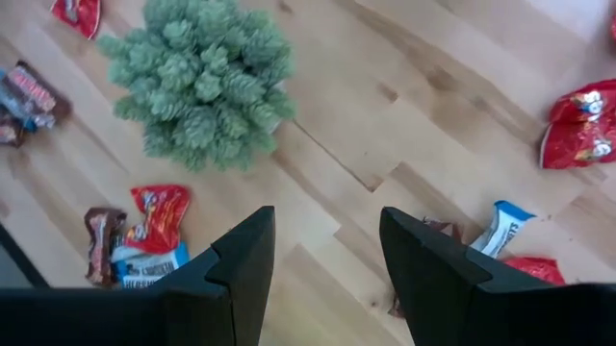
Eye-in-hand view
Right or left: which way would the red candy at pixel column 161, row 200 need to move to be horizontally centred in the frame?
right
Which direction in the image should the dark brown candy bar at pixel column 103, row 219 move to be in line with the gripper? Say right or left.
right
